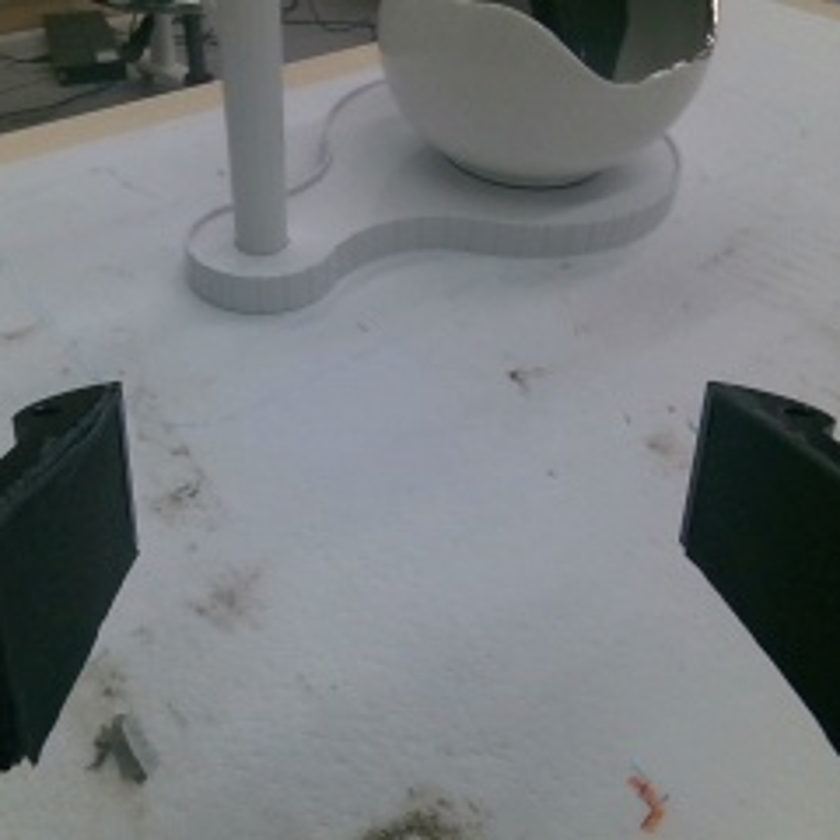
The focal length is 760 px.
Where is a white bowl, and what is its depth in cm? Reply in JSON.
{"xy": [537, 124], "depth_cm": 28.1}
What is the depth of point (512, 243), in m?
0.308
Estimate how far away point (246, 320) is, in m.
0.276
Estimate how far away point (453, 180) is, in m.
0.328
